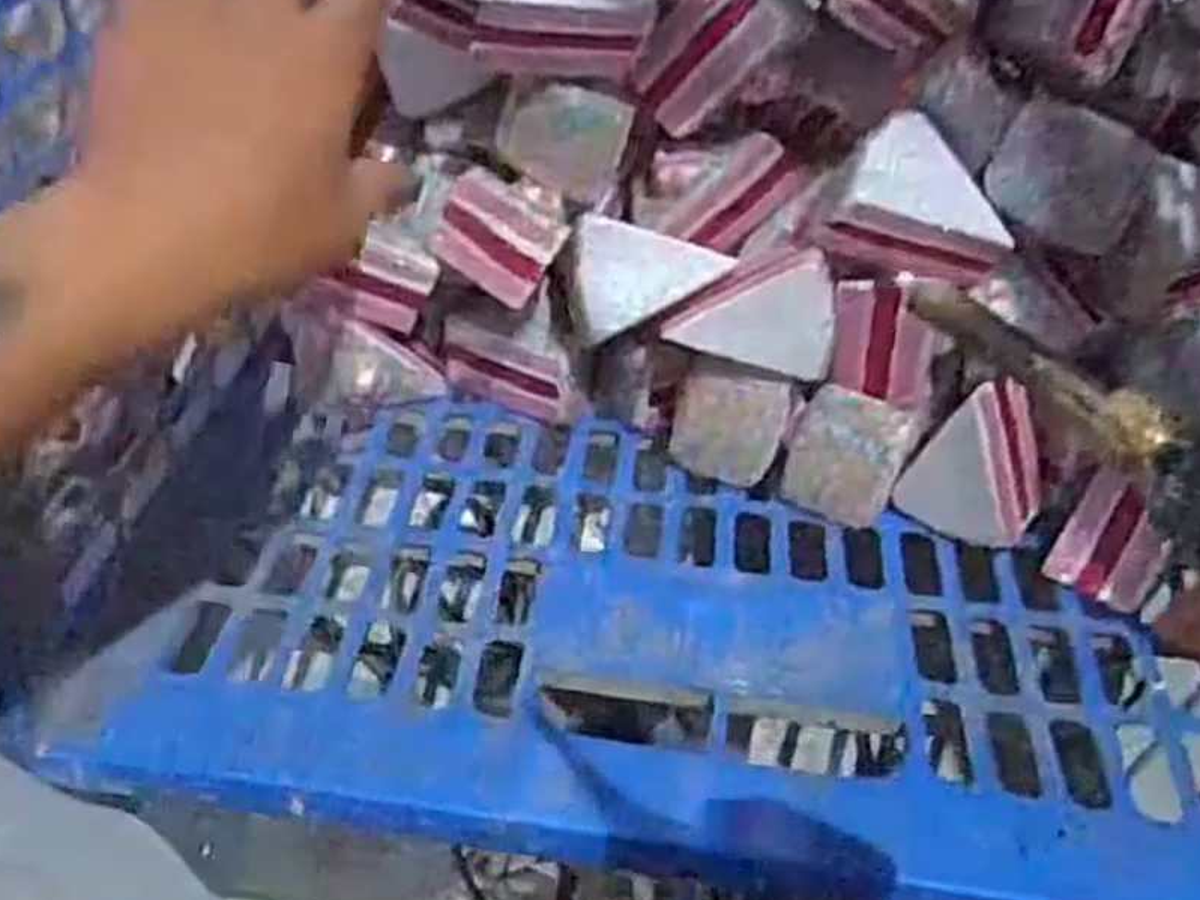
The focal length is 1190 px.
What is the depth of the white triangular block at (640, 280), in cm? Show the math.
Edge pixels: (566, 265), (735, 265)
Physical span ≈ 9.2 cm
Span in pixels = 735 − 566 = 169 px
Depth = focal length × physical span / span in pixels = 1190 × 9.2 / 169 = 64.8 cm
